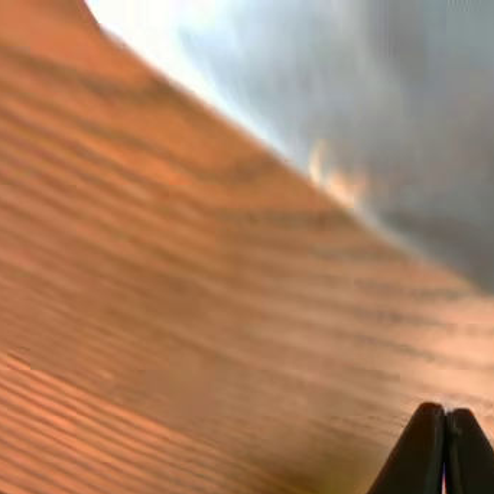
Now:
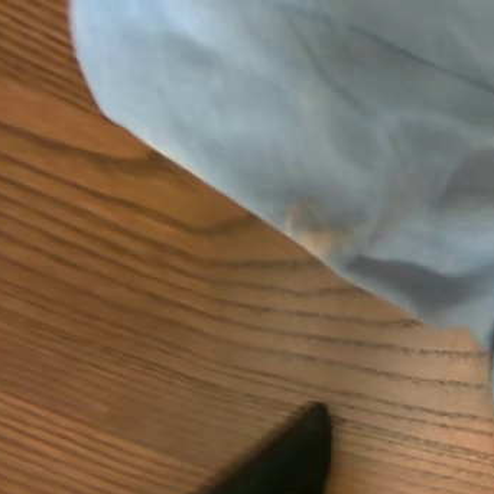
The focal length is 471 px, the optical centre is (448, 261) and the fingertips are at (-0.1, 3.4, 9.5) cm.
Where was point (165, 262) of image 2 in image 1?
[173, 210]
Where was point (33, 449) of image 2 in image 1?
[39, 418]
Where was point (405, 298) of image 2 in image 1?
[452, 261]
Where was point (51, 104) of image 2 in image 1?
[40, 15]
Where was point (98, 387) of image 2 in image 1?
[104, 354]
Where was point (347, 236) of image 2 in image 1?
[385, 182]
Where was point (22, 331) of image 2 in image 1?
[23, 287]
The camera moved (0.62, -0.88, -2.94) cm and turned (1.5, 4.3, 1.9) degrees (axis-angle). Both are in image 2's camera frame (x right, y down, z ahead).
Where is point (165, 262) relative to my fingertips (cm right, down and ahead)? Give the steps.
Match in image 1: (173, 210)
Lens distortion: small
With the camera's turn undone = (173, 210) rotated by (-1.5, -4.3, -1.9) degrees = (123, 230)
Disparity in x = 123 - 165 = -42 px
Pixels from centre = 123 - 448 = -325 px
Depth = (focal length × move right - pixels from centre × move ahead) / disparity = (471 × 0.62 - (-325) × (-2.94)) / (-42) = (292.02 - 955.5) / (-42) = -663.48 / (-42) = 15.8 cm
Right of the camera = (x - centre x) × depth / focal length = (165 - 448) × 15.8 / 471 = -9.5 cm
Down from the camera = (y - centre y) × depth / focal length = (262 - 261) × 15.8 / 471 = 0.0 cm
Offset = (right, down, depth) - fingertips = (-9.5, 0.0, 15.8) - (-0.1, 3.4, 9.5) = (-9.4, -3.4, 6.3) cm
Between the fingers? no
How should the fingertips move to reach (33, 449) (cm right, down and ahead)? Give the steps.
Match in image 1: (39, 418)
Lens distortion: small
With the camera's turn undone = (39, 418) rotated by (-1.5, -4.3, -1.9) degrees = (-26, 459)
Disparity in x = -26 - 33 = -59 px
Pixels from centre = -26 - 448 = -474 px
Depth = (focal length × move right - pixels from centre × move ahead) / disparity = (471 × 0.62 - (-474) × (-2.94)) / (-59) = (292.02 - 1393.56) / (-59) = -1101.54 / (-59) = 18.7 cm
Right of the camera ≈ -16.7 cm
Down from the camera ≈ 7.6 cm
Offset = (right, down, depth) - fingertips = (-16.7, 7.6, 18.7) - (-0.1, 3.4, 9.5) = (-16.6, 4.2, 9.2) cm
Between the fingers? no
